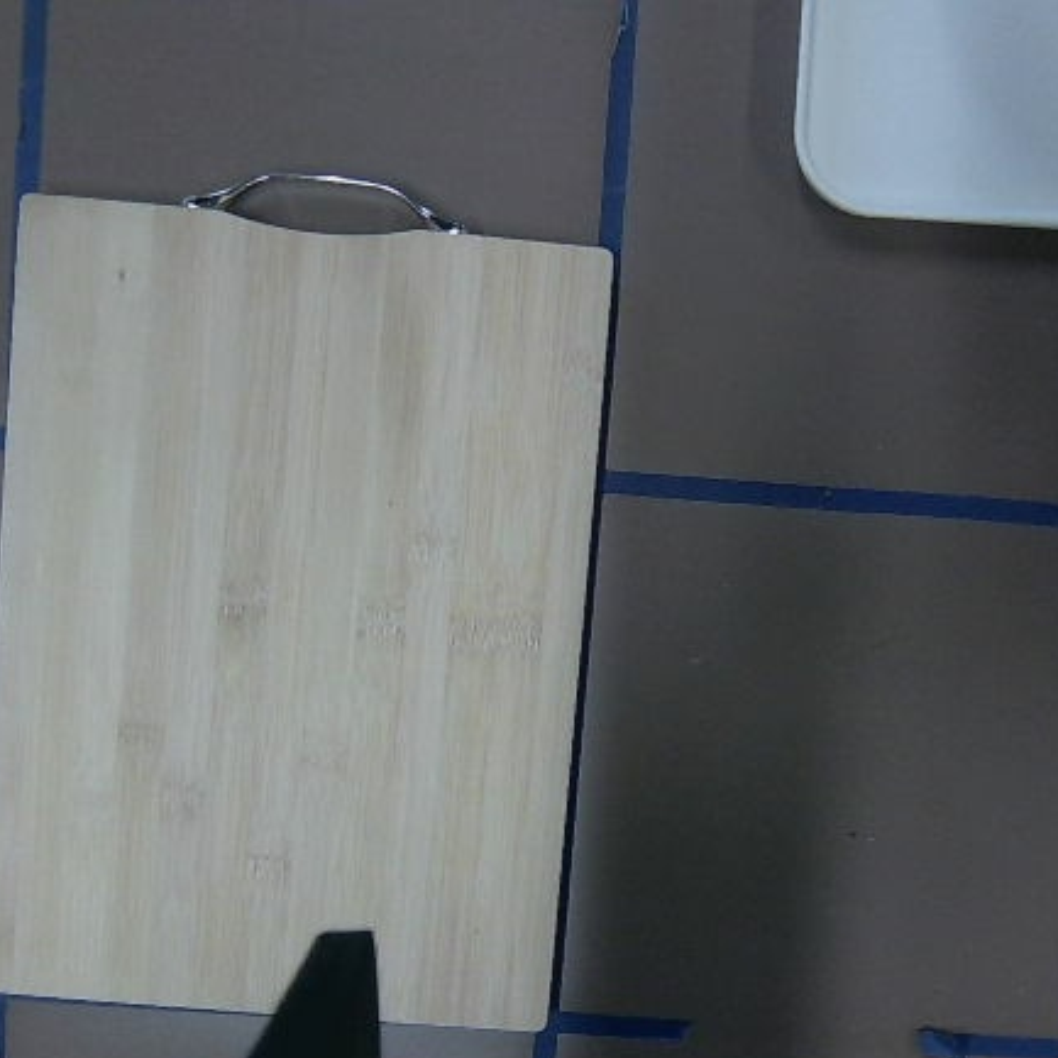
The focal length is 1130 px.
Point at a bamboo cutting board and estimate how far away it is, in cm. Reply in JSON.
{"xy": [299, 458], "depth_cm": 47.2}
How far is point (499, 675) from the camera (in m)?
0.479
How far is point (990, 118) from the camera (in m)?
0.471
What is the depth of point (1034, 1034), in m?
0.502
